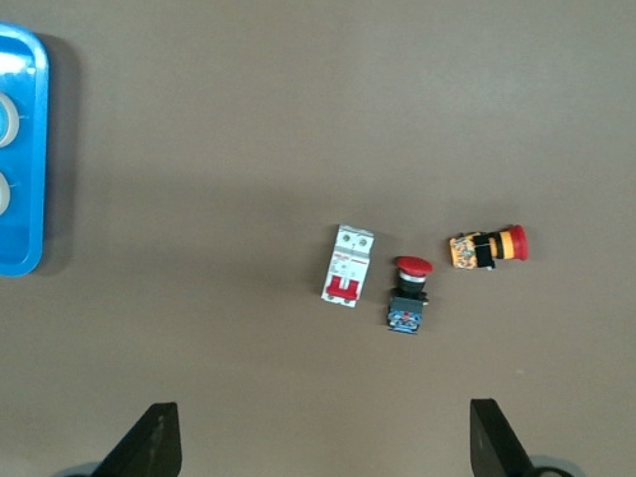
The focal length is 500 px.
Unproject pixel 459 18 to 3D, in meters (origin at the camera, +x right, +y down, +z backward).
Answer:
(0.142, -0.220, -0.478)

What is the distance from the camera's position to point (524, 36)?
1.553 ft

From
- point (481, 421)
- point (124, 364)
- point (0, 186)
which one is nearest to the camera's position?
point (481, 421)

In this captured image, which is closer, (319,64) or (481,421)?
(481,421)

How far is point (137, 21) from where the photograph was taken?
0.520m

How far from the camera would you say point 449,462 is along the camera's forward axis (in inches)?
22.98

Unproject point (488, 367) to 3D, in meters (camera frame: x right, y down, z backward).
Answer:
(0.196, 0.148, -0.552)

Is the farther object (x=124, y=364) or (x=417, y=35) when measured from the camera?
(x=124, y=364)

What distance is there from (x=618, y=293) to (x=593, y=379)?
104 millimetres

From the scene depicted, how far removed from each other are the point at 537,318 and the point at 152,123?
472 mm

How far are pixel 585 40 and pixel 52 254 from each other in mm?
622

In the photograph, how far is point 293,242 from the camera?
549 mm

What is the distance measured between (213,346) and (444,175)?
32.8 cm

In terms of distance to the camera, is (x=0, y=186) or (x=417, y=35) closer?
(x=417, y=35)

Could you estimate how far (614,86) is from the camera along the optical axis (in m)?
0.472

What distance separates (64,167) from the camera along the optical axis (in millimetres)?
565

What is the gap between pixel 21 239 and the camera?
586 millimetres

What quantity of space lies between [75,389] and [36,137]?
0.304m

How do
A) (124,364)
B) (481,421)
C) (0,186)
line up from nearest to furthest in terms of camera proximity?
(481,421) → (0,186) → (124,364)

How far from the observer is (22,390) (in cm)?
63.4

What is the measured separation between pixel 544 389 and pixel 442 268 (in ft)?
0.618

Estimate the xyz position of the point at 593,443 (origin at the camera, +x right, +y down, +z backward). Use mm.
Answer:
(324, 241, -556)

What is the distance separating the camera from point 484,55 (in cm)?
48.2
